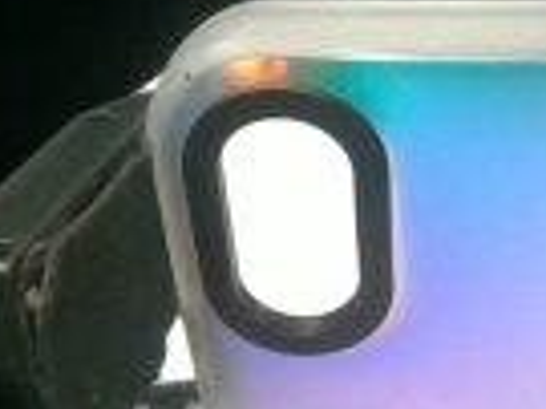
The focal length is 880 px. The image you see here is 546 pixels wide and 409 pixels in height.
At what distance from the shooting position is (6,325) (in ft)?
0.235

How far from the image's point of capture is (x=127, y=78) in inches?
56.90

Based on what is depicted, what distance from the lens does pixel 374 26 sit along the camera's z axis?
69 mm

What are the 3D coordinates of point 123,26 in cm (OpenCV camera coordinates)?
(-22.8, -27.9, 140.5)

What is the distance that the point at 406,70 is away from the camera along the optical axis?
6.7 cm

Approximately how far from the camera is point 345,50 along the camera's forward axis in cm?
6.8

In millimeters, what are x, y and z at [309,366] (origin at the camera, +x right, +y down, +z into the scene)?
(4, 15, 86)

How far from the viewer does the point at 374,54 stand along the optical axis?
0.222 feet

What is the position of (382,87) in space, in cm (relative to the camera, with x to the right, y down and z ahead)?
(0.9, -0.9, 6.8)

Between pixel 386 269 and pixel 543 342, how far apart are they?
17 mm

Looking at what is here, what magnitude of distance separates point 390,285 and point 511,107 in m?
0.020

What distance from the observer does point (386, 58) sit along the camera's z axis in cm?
6.7

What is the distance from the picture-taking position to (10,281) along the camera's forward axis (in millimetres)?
70

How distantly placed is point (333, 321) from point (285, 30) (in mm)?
28

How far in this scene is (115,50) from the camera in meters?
1.410

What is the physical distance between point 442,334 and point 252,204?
2.2cm
